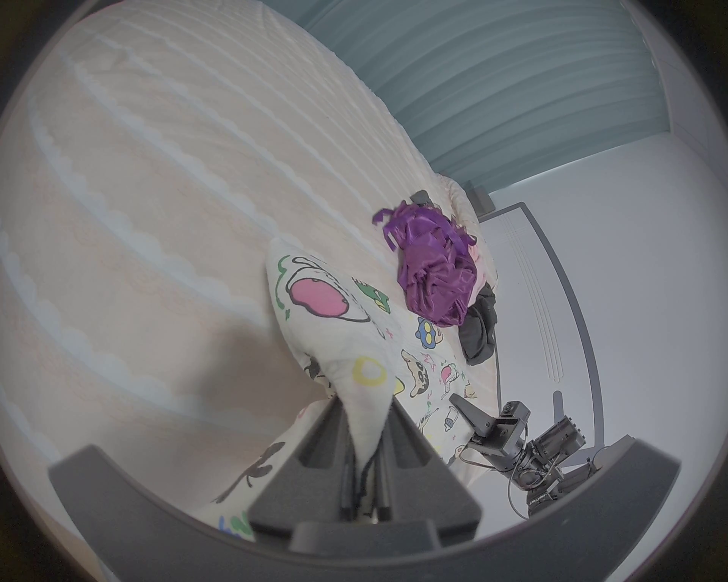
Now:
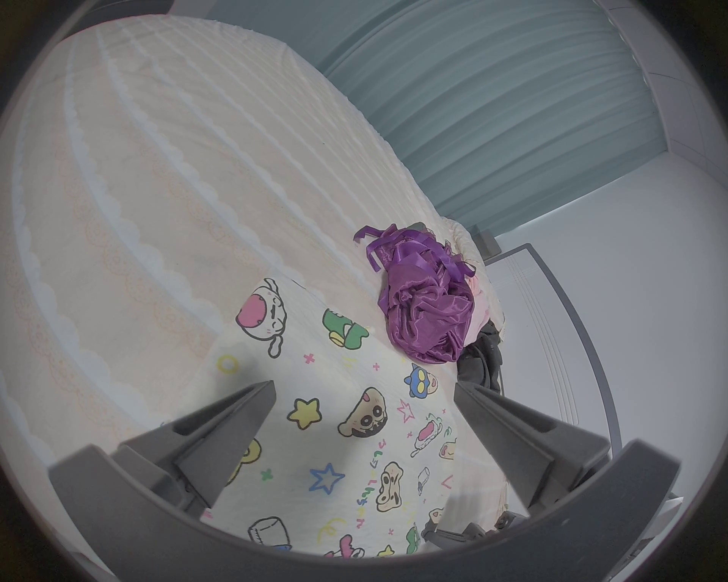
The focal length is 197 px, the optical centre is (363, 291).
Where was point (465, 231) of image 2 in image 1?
[460, 189]
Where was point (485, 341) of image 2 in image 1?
[482, 303]
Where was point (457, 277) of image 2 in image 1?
[462, 250]
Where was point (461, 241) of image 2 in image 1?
[457, 200]
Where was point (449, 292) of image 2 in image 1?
[456, 266]
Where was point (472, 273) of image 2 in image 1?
[473, 242]
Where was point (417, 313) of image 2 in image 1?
[432, 288]
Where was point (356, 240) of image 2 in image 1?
[374, 223]
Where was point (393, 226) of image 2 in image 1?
[402, 203]
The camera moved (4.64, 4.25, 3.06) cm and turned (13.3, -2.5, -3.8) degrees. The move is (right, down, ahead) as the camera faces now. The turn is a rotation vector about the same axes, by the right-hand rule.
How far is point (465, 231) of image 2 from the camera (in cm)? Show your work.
Match in image 1: (460, 189)
Lens distortion: too large to triangulate
Depth by eye ≈ 107.9 cm
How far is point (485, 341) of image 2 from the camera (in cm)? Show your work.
Match in image 1: (482, 303)
Lens distortion: too large to triangulate
Depth by eye ≈ 40.0 cm
